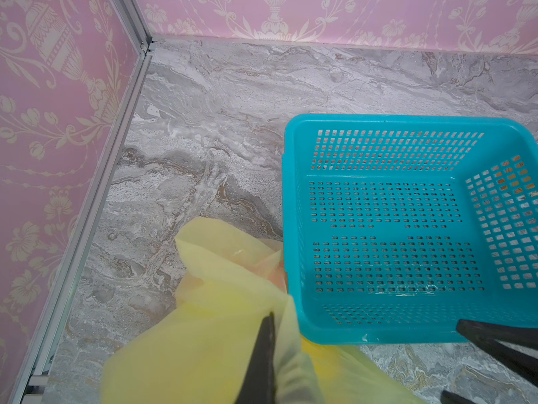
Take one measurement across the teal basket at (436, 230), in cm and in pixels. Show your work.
Physical size ≈ 26.7 cm
Edge pixels: (439, 117), (444, 341)
Size in pixels = √((444 − 439)² + (341 − 117)²) = 224 px
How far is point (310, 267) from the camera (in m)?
0.341
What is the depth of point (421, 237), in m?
0.365
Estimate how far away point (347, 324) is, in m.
0.231
